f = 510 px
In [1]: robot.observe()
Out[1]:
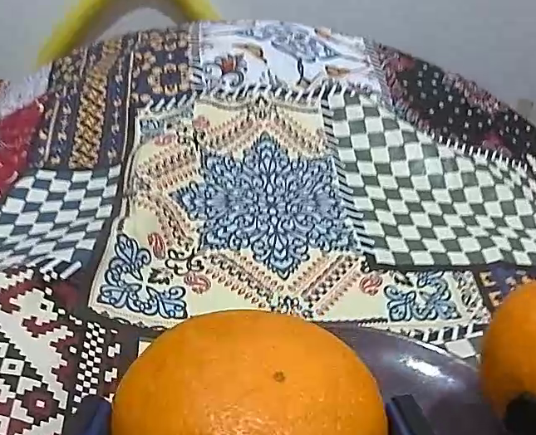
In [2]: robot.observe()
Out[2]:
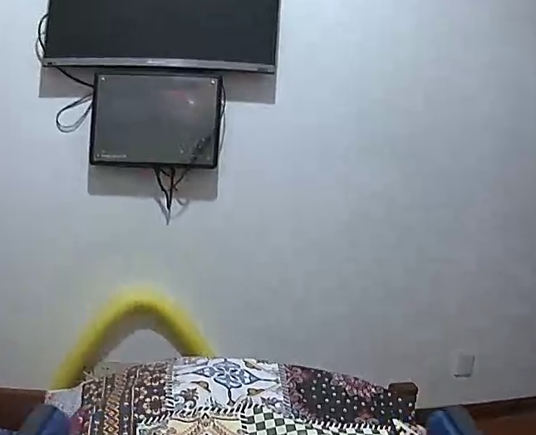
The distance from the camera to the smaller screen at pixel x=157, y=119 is 149.2 cm.
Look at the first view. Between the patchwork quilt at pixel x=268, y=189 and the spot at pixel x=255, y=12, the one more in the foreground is the patchwork quilt at pixel x=268, y=189.
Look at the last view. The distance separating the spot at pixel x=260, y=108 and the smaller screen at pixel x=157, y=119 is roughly 33.5 cm.
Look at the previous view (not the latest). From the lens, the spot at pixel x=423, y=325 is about 29.5 cm away.
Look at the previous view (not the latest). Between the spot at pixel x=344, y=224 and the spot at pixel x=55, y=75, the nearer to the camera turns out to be the spot at pixel x=344, y=224.
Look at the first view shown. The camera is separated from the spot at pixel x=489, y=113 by 57.2 cm.
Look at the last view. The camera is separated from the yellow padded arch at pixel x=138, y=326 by 159.8 cm.
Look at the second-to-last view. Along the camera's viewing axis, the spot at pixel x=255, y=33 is 51.0 cm out.
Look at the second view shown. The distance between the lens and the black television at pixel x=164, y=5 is 146.2 cm.
